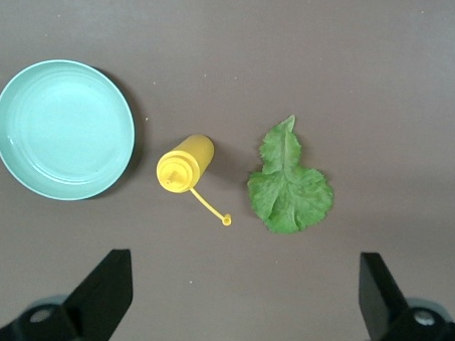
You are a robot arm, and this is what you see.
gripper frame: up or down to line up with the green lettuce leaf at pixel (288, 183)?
down
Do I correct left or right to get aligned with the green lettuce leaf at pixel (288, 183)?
right
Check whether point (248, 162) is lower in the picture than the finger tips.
no
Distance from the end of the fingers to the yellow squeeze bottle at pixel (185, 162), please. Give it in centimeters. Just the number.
27
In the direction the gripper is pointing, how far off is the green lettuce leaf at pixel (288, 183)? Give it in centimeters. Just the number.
39
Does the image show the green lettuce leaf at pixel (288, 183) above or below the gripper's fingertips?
above
